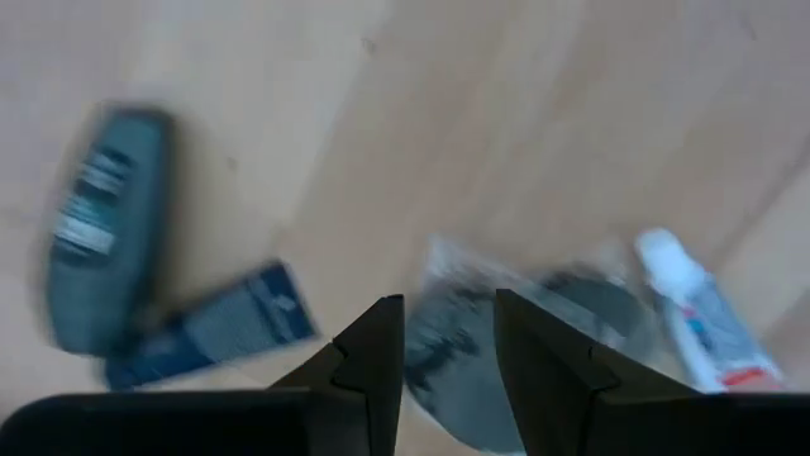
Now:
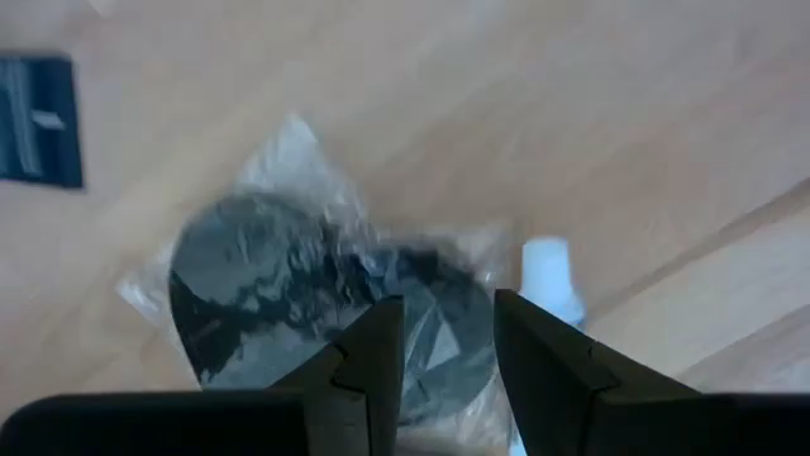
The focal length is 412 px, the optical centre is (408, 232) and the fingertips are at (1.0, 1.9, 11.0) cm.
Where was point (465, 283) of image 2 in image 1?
[603, 287]
